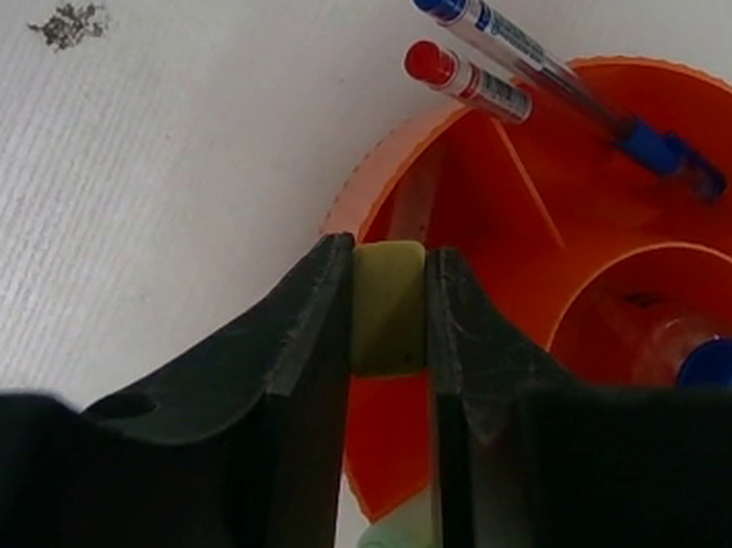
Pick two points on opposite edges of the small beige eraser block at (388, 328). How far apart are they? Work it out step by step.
Physical size ~ 2.2 cm
Edge pixels: (388, 242), (388, 378)
Size in pixels = 378 - 242 = 136 px
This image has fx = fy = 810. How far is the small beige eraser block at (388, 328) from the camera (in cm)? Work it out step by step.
Distance = focal length * physical size / size in pixels = 810 * 2.2 / 136 = 13.1 cm
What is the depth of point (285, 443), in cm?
7.6
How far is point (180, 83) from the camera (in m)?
0.264
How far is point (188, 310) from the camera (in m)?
0.266
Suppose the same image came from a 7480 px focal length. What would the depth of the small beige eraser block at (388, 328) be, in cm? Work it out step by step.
Distance = focal length * physical size / size in pixels = 7480 * 2.2 / 136 = 121.0 cm
